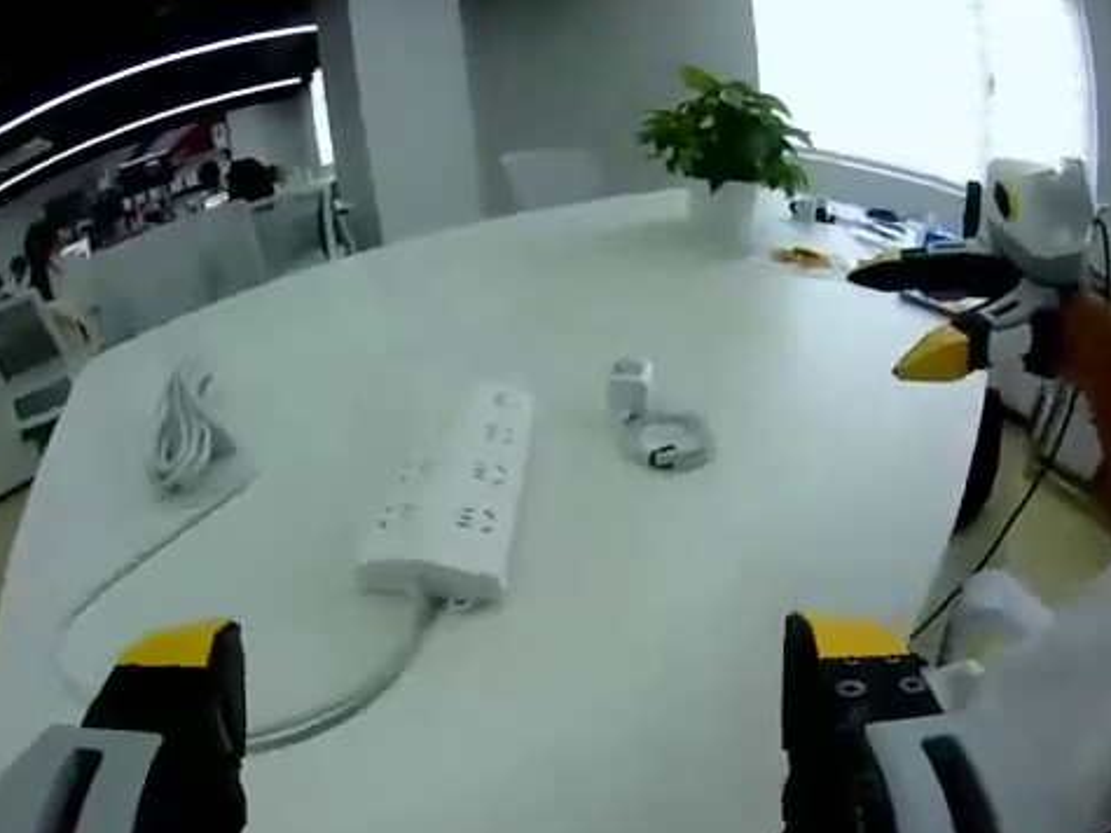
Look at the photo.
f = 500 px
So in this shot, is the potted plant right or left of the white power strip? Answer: Right.
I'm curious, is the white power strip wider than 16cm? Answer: No.
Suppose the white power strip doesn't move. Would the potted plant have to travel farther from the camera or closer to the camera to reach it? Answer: Closer.
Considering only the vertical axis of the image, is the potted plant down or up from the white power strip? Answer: Up.
